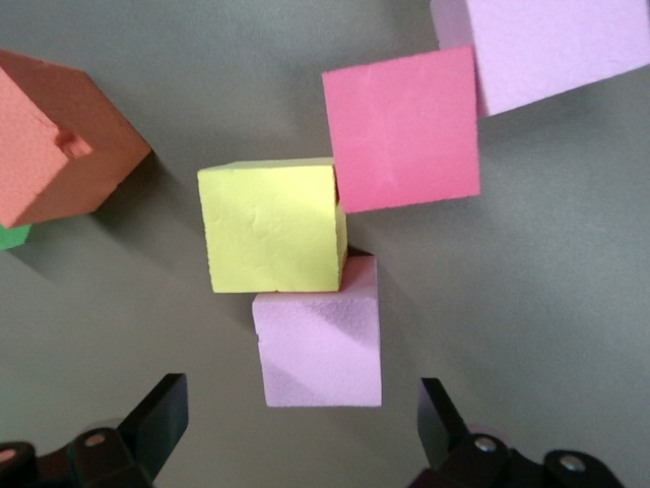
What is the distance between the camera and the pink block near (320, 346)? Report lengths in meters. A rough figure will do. ~0.19 meters
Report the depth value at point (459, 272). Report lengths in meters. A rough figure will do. ~0.24 meters
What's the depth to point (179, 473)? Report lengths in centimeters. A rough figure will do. ~31 centimeters
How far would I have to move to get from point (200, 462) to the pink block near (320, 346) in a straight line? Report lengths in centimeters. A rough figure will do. ~19 centimeters
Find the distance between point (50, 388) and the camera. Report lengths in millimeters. ~296 millimeters
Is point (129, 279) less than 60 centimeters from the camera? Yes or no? yes
